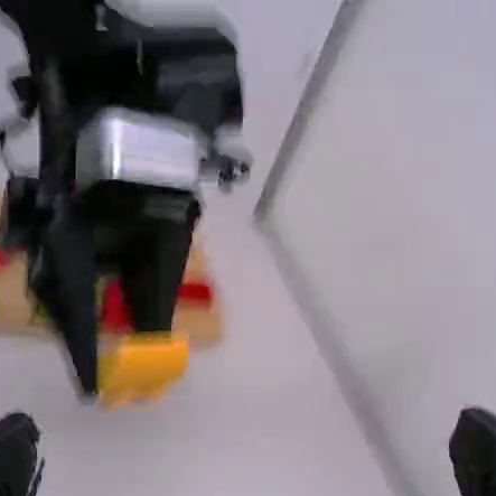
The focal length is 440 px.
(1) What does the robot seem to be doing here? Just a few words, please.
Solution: Gripping and moving a small object
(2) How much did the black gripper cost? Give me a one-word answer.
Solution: Unknown
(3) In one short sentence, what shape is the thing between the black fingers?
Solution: It looks roughly like a small rectangular block.
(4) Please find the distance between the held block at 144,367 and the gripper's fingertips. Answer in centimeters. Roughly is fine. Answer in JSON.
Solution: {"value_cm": 9}
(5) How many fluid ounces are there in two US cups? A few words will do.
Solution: 16 fluid ounces
